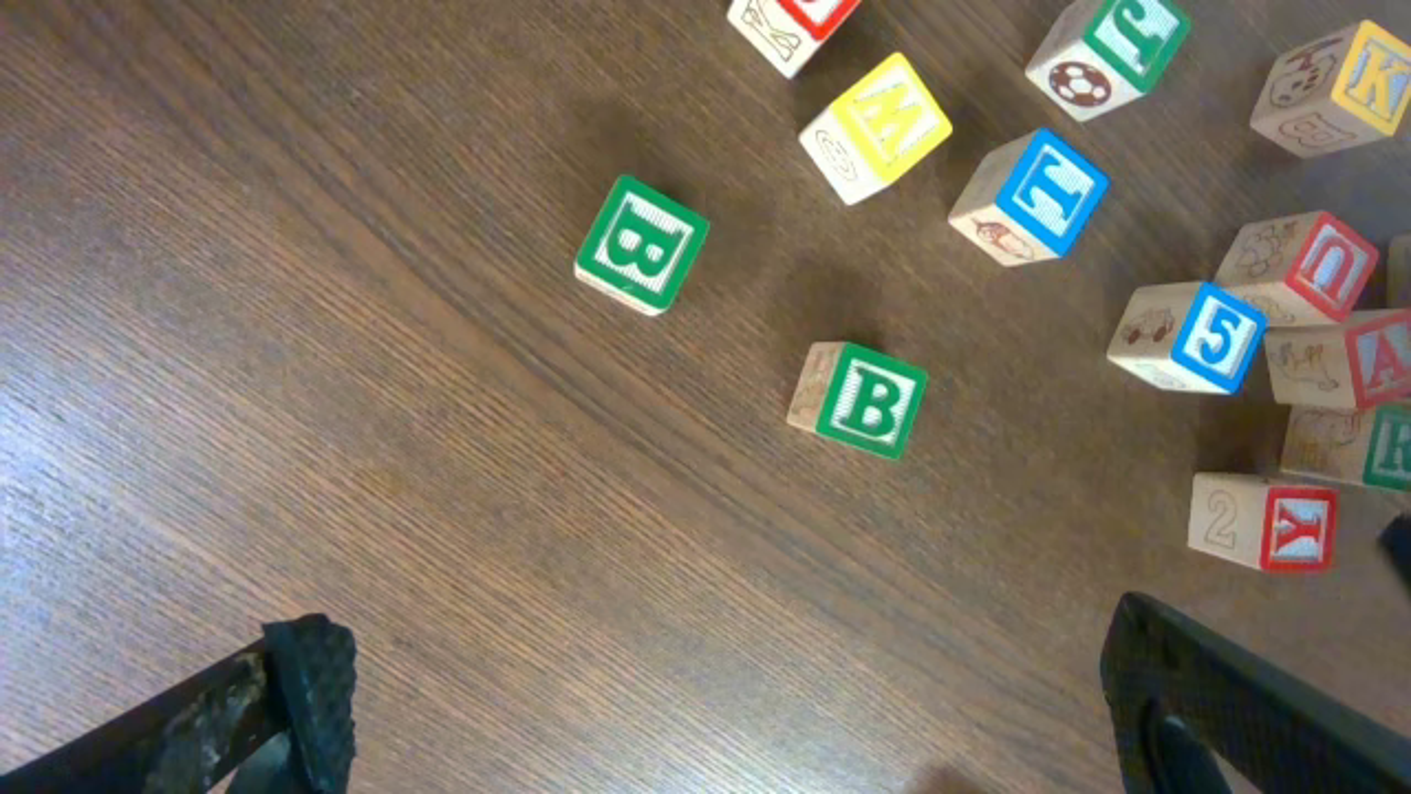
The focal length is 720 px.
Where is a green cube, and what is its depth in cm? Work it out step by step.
Position in the image: (644, 243)
Edge pixels: (616, 298), (665, 200)
Size in the image = √((665 - 616)² + (298 - 200)²) = 110 px
Physical size ≈ 3.2 cm
Distance from the camera = focal length × physical size / size in the image = 720 × 3.2 / 110 = 20.9 cm
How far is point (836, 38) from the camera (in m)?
0.243
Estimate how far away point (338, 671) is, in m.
0.090
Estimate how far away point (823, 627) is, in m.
0.256
